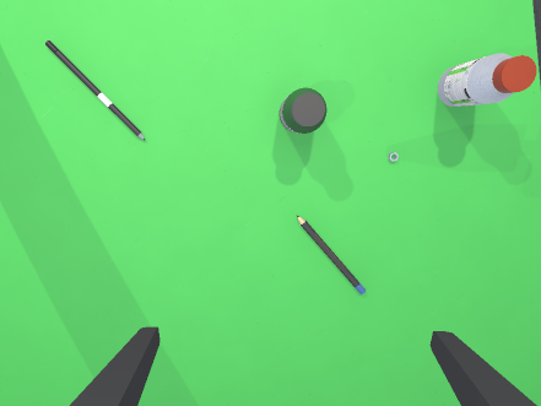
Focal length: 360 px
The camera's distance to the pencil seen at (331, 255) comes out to 455mm.
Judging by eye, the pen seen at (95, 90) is 405mm from the camera.
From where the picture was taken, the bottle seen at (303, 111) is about 340mm away.
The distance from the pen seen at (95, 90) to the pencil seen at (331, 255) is 340mm.
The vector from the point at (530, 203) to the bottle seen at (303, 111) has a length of 325mm.
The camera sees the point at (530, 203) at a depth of 461mm.
